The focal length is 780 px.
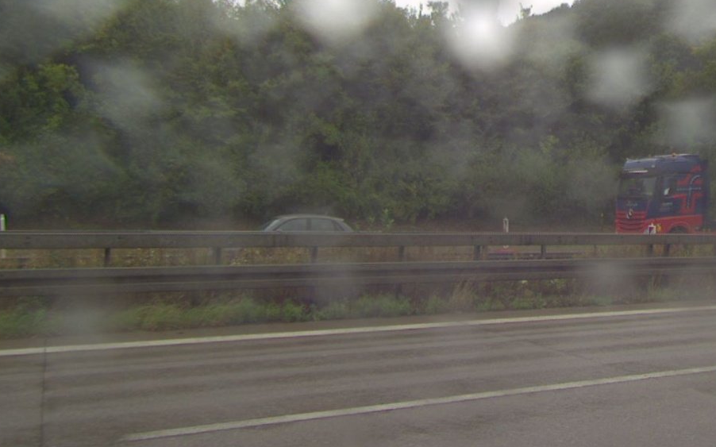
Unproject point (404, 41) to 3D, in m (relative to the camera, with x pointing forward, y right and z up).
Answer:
(43.68, 2.65, 9.77)

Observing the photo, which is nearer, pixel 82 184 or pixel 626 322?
pixel 626 322

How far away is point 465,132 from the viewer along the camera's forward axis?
43.9 m

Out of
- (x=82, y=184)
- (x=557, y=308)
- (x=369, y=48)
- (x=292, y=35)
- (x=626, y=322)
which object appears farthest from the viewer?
(x=369, y=48)

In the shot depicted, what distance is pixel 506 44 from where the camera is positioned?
43647 millimetres

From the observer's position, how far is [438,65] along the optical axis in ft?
138

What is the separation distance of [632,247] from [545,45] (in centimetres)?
3446

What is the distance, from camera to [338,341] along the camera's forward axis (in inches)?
434

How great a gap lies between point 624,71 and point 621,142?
4137 millimetres

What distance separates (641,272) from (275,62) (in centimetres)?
2820

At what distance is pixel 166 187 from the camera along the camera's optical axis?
111ft

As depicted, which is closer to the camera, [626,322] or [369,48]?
[626,322]

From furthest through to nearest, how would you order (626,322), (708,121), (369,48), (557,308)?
(708,121) > (369,48) > (557,308) > (626,322)

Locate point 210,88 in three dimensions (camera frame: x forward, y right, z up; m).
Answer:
(37.87, -6.61, 6.02)

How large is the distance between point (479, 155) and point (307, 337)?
32634 millimetres

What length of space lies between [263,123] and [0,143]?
33.1 feet

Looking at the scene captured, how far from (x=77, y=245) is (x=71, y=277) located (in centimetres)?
155

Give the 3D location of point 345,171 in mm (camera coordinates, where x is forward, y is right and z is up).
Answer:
(38292, -482, 2401)

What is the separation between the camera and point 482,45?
43.2m

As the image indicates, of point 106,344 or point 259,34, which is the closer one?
point 106,344

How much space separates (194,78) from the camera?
38.2m

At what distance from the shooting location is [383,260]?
37.6 feet

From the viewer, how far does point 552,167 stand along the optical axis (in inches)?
1664
